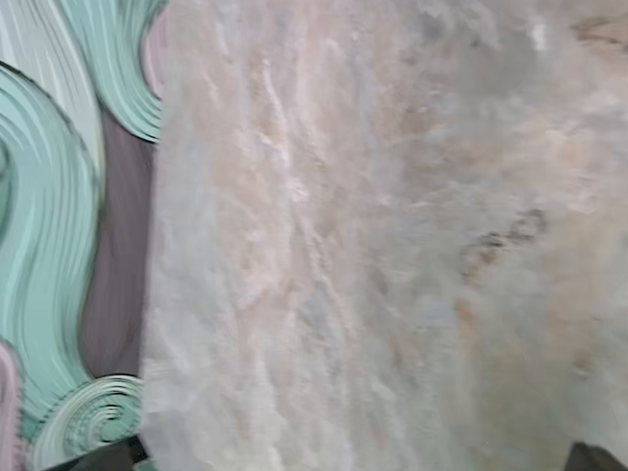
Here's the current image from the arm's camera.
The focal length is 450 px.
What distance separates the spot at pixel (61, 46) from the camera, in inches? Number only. 19.3
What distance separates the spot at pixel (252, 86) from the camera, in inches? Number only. 15.0
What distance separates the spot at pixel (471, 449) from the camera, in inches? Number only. 10.1
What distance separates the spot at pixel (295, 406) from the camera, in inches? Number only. 15.2
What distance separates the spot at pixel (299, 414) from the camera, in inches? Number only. 15.1
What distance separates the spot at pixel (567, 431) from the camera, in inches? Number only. 8.4
